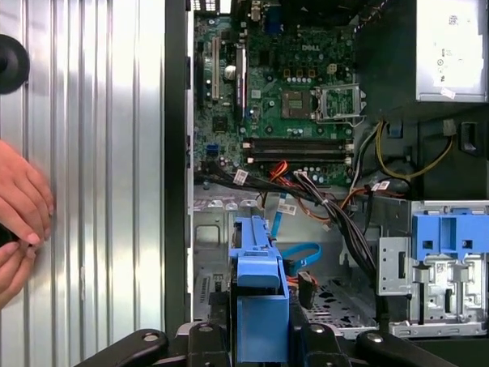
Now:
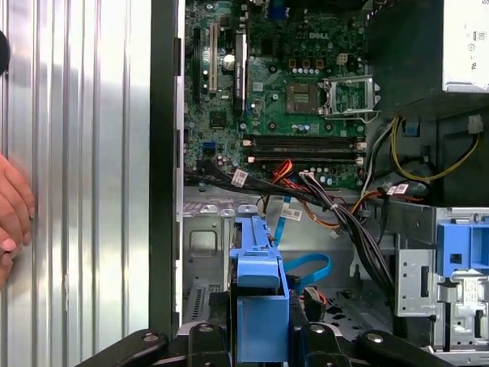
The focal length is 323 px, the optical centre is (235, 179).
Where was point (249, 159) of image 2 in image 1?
[249, 160]
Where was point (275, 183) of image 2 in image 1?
[272, 181]
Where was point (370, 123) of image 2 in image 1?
[357, 126]
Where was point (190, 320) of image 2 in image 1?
[198, 302]
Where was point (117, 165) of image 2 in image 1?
[128, 166]
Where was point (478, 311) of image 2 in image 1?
[447, 290]
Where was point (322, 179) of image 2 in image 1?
[314, 177]
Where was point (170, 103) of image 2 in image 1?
[181, 113]
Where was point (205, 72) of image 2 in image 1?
[208, 81]
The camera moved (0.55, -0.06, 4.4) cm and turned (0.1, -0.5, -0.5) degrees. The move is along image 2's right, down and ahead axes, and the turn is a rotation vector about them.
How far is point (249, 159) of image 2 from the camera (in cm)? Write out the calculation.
Match in image 1: (249, 160)
Lens distortion: small
Corrected for the turn = (249, 160) rotated by (-0.1, 0.5, 0.5) degrees = (252, 161)
Shift in x = 252 - 249 = 3 px, too small to triangulate
Depth by eye ~ 39.7 cm
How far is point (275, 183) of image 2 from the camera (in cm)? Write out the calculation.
Match in image 1: (272, 181)
Lens distortion: small
Corrected for the turn = (272, 181) rotated by (-0.1, 0.5, 0.5) degrees = (275, 182)
Shift in y = 182 - 183 = -1 px, too small to triangulate
Depth by eye ~ 36.3 cm
